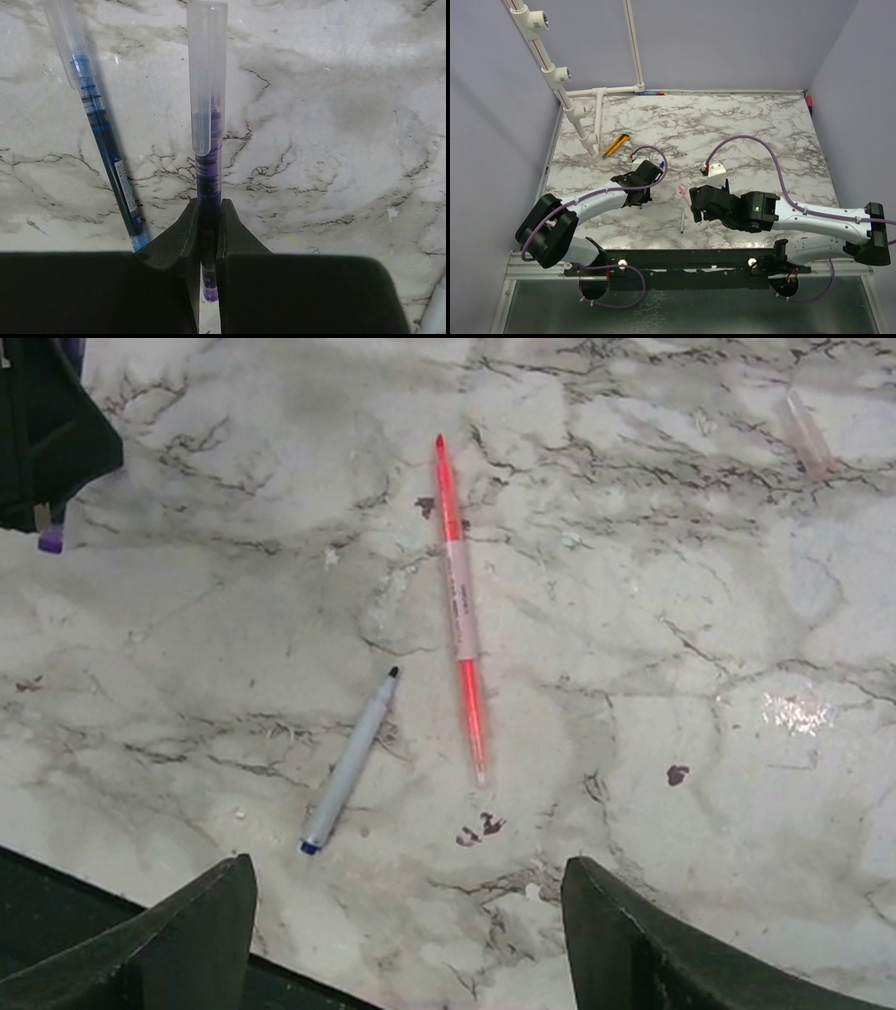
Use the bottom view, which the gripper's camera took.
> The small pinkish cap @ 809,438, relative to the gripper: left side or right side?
right
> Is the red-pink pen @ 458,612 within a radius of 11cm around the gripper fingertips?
No.
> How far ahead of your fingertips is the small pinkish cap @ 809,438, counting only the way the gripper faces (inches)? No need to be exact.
8
